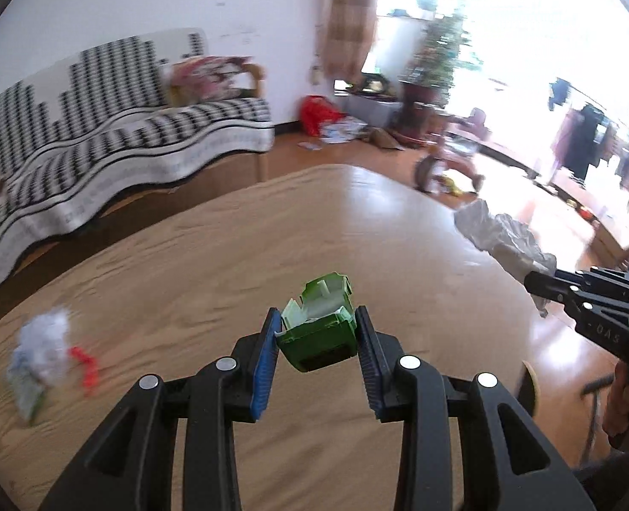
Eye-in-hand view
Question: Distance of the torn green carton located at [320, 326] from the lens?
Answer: It's about 9.8 cm away.

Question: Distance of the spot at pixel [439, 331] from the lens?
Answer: It's about 27.5 cm away.

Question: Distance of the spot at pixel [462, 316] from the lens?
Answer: It's about 29.2 cm away.

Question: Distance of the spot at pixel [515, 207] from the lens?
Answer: It's about 157.0 cm away.

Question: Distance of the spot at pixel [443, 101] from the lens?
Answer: It's about 195.9 cm away.

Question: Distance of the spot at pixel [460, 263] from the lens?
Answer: It's about 36.7 cm away.

